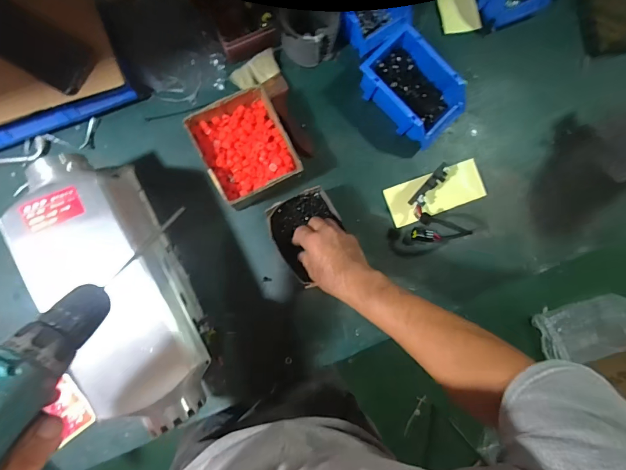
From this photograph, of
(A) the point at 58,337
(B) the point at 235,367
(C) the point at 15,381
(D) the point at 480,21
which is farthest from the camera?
(D) the point at 480,21

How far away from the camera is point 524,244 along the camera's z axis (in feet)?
2.303

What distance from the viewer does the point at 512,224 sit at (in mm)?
693

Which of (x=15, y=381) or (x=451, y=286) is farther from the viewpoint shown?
(x=451, y=286)

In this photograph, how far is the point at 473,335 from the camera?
15.35 inches

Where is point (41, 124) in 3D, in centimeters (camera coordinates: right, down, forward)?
(-44.6, -18.1, 59.1)

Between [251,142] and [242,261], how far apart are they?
20.8 centimetres

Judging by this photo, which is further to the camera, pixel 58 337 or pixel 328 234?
pixel 328 234

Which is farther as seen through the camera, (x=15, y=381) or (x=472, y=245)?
(x=472, y=245)

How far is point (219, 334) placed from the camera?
63.0 cm

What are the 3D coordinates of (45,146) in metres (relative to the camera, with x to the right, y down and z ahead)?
(-0.460, -0.153, 0.619)

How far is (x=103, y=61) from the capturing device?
549mm

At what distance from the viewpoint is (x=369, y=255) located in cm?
66.3

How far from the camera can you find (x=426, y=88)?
670 mm

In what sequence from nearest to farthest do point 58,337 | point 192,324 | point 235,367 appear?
point 58,337 < point 192,324 < point 235,367

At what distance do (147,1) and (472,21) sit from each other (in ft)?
1.940

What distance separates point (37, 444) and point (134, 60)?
568mm

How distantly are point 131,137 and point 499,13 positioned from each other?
0.714m

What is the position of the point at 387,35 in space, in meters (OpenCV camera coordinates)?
(0.131, -0.348, 0.628)

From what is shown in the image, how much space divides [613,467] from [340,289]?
31.8cm

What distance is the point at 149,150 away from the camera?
2.109 ft

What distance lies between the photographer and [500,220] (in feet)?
2.252

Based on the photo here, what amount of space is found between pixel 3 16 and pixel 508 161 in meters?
0.860
